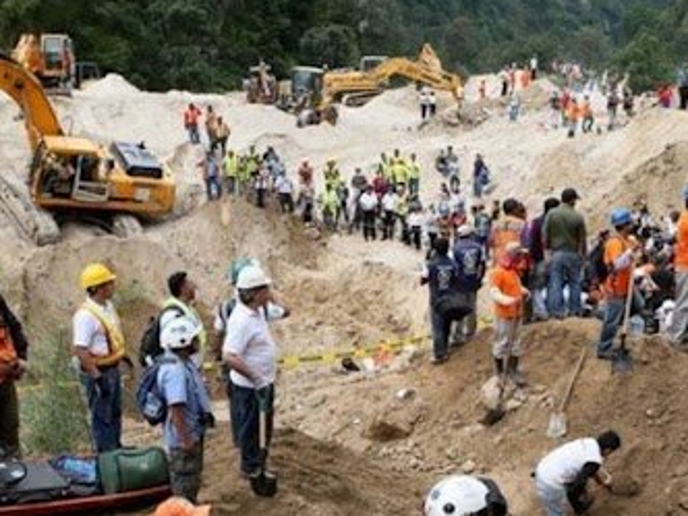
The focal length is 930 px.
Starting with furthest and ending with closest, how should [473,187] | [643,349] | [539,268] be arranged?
[473,187]
[539,268]
[643,349]

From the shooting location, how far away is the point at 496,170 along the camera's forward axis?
2693cm

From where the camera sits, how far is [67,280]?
58.7 feet

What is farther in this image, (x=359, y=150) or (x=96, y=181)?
(x=359, y=150)

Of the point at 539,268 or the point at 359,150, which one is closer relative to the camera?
the point at 539,268

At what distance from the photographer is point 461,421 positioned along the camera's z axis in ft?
35.6

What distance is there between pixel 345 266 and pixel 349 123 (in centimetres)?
1563

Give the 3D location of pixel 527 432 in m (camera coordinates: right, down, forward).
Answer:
(2.04, 1.94, 10.06)

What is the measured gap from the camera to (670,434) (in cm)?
904

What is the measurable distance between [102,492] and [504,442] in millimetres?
4686

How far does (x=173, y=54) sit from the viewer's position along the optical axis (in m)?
43.5

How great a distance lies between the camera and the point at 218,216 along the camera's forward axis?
2198 cm

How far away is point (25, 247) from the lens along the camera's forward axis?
19441mm

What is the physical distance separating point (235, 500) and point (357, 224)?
1662cm

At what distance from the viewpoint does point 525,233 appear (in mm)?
11856

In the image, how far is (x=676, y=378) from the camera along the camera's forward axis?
9.55 m

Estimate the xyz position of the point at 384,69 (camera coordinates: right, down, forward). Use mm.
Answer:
(1775, -7960, 40013)

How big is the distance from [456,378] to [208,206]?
39.4 feet

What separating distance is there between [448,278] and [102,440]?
4868 millimetres

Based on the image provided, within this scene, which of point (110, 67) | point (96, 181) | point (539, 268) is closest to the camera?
point (539, 268)

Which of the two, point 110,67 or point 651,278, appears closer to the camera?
point 651,278

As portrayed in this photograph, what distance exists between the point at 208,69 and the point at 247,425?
3898cm

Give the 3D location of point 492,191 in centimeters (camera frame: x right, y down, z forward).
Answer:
(415, -184, 2580)
